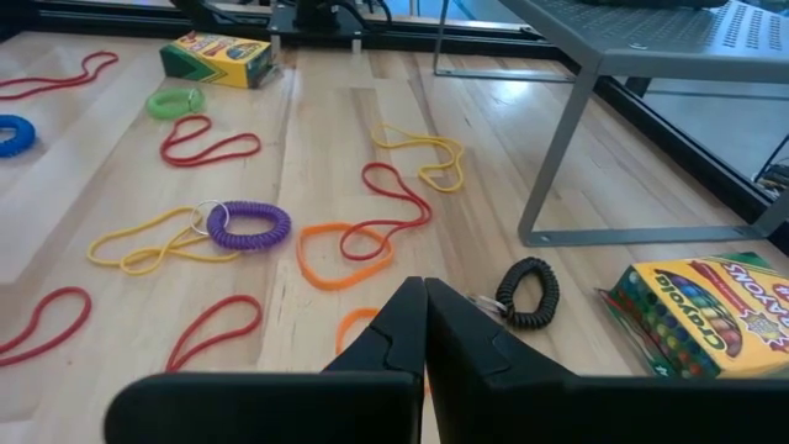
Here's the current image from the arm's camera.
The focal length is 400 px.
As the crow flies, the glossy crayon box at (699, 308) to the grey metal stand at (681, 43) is fifteen centimetres.
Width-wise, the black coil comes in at four centimetres.
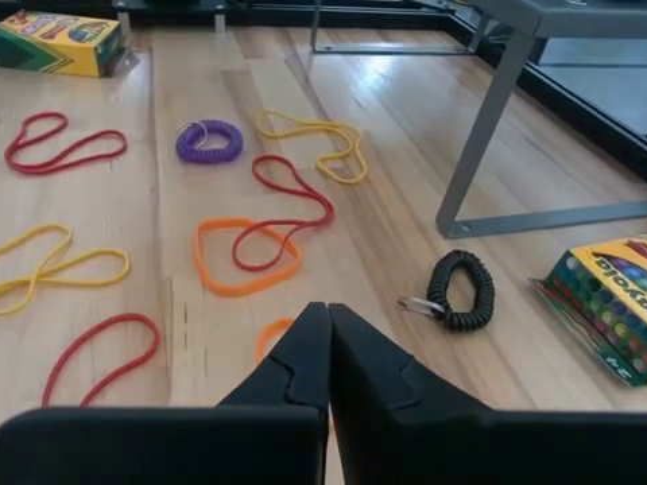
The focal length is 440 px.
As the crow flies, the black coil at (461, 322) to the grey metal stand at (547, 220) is fourteen centimetres.
